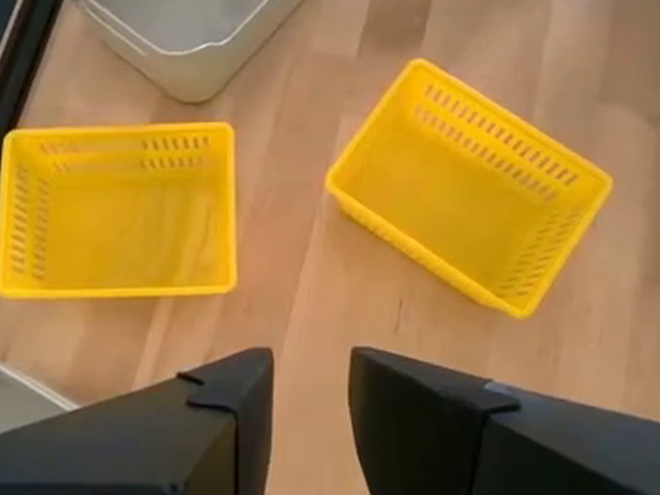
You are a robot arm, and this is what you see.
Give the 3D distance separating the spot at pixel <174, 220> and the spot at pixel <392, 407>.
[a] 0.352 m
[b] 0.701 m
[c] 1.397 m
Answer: a
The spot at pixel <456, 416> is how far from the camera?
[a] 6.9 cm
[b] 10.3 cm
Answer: a
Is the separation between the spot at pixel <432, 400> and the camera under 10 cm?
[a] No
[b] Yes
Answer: b
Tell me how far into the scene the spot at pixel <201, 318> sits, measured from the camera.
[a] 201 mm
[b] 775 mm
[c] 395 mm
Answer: c
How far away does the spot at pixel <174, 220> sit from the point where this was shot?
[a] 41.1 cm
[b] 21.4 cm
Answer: a
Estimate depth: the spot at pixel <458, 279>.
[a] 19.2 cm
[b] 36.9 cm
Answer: b
